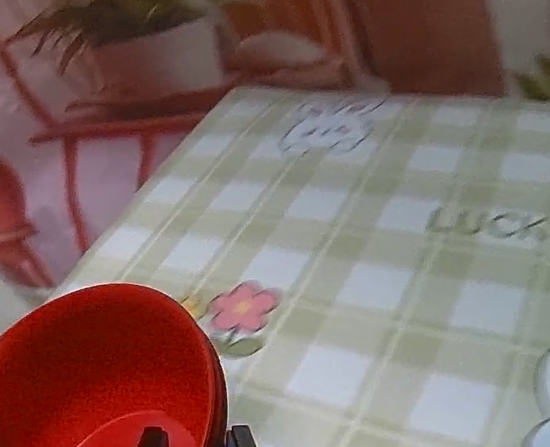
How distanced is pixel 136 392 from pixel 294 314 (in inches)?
6.14

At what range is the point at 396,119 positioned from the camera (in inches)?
18.51

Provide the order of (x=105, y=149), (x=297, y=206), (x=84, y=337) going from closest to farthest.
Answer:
(x=84, y=337), (x=297, y=206), (x=105, y=149)

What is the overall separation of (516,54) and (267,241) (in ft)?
0.914

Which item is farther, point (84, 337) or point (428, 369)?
point (428, 369)

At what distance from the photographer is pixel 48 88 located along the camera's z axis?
26.57 inches

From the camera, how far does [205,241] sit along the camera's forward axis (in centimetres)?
41.3

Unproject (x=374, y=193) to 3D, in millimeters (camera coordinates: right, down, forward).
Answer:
(68, -21, 402)

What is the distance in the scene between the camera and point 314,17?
522 millimetres

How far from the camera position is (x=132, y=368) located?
19.1 cm

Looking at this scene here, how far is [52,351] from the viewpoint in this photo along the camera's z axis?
0.191m

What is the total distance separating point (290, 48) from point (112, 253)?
268 mm

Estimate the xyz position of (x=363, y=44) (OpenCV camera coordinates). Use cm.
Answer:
(8.4, -16.6, 53.0)

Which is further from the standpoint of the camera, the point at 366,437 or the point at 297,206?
the point at 297,206

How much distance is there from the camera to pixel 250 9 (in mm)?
534

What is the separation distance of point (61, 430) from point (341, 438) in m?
0.135

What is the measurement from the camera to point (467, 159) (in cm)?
40.3
